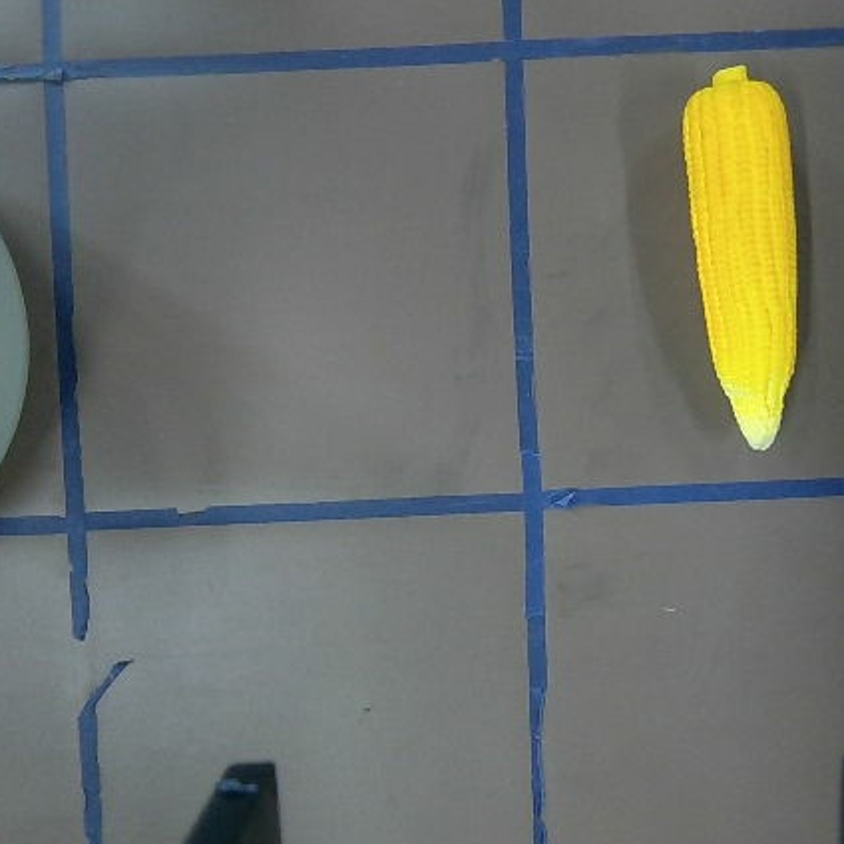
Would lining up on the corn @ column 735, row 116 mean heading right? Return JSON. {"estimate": true}
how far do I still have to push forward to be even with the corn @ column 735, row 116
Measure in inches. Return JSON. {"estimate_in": 11.9}
